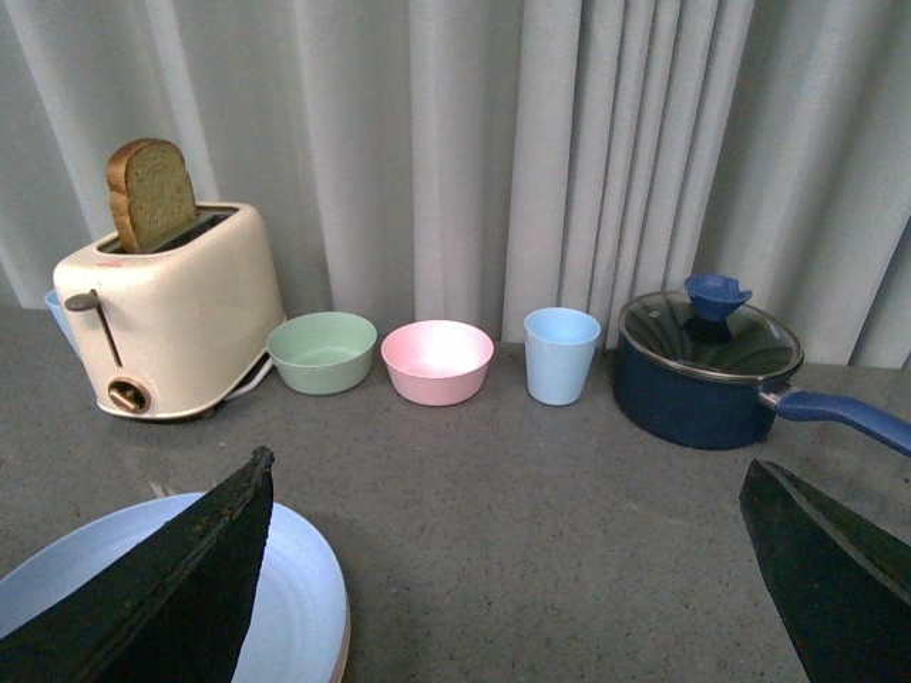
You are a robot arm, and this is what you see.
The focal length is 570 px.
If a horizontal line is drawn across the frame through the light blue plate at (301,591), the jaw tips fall above it.
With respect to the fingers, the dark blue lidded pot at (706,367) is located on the right.
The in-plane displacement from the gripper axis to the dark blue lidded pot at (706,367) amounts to 21.0 cm to the right and 19.2 cm down.
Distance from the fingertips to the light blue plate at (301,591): 32.1 cm.
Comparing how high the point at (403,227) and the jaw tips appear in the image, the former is higher.
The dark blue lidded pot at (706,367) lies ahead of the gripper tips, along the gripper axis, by 34.4 cm.
